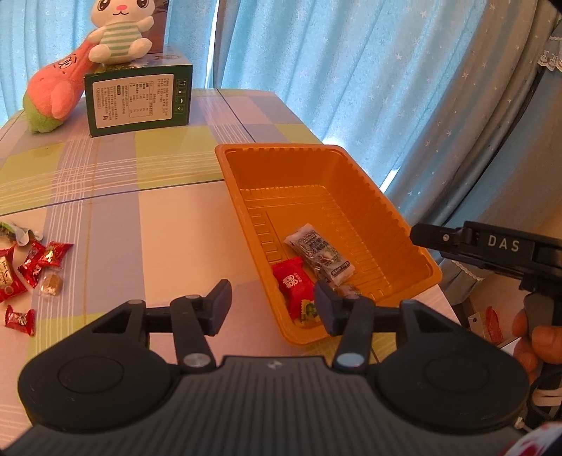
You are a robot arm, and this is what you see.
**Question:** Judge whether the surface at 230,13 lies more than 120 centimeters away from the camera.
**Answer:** No.

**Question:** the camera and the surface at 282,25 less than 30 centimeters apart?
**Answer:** No.

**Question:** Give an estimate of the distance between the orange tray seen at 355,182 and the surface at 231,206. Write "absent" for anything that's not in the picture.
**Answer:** 18.9 centimeters.

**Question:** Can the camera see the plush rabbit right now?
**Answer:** Yes.

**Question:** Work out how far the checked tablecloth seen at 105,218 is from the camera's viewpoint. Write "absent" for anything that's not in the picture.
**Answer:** 29.5 centimeters.

